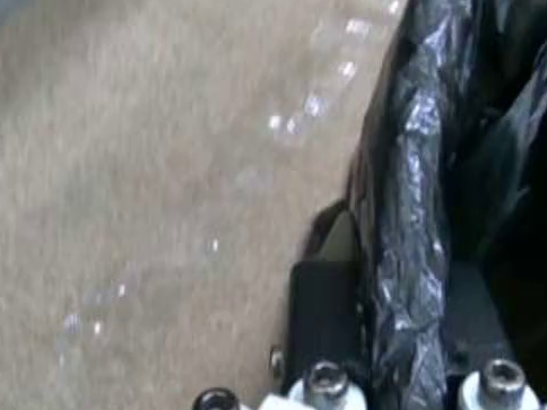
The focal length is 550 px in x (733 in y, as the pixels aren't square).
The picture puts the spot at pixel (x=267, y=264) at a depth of 39.3 centimeters.
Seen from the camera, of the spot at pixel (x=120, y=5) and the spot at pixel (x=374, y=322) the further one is the spot at pixel (x=120, y=5).
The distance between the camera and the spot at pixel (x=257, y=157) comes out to 42.7 centimeters.
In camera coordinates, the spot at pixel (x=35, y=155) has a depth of 38.1 centimeters.
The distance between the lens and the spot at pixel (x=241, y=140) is 43.0 centimeters.
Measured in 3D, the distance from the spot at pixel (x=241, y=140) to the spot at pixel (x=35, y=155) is 14.1 centimeters.
